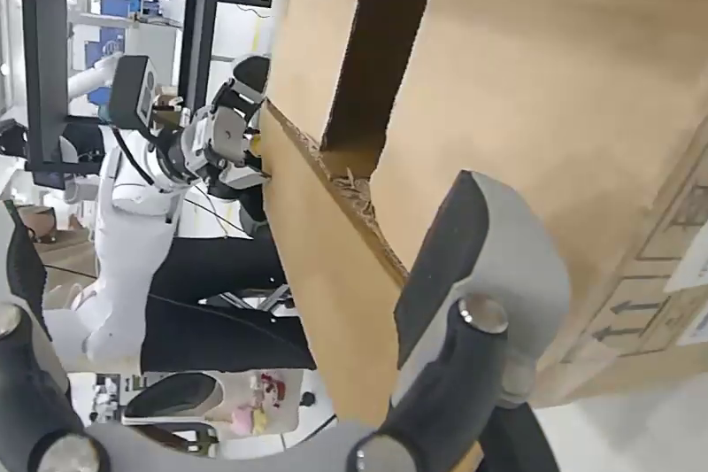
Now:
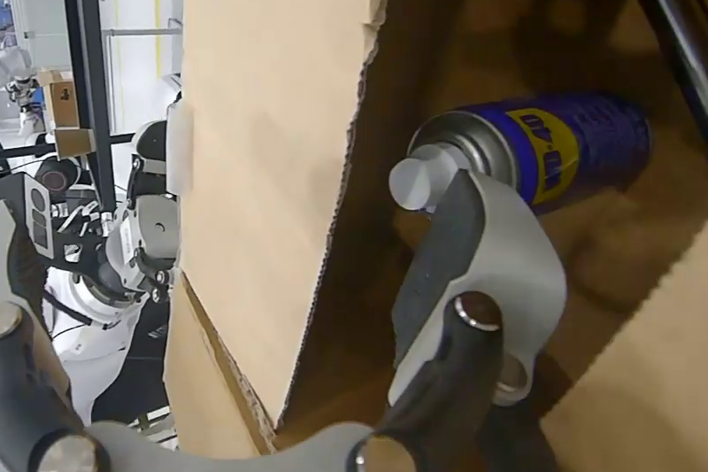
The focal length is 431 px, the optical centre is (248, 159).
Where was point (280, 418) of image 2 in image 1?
[330, 131]
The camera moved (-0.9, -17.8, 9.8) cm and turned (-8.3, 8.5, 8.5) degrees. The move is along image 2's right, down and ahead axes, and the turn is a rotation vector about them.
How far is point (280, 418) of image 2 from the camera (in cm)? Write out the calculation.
Match in image 1: (330, 131)
Lens distortion: small
With the camera's turn undone = (330, 131) rotated by (8.3, -8.5, -8.5) degrees = (257, 61)
Parallax in y = 61 − 418 = -357 px
Pixels from centre = 61 − 159 = -98 px
Depth = (focal length × move down − pixels from centre × move ahead) / parallax = (431 × (-17.8) − (-98) × 9.8) / (-357) = (-7671.8 − (-960.4)) / (-357) = -6711.4 / (-357) = 18.8 cm
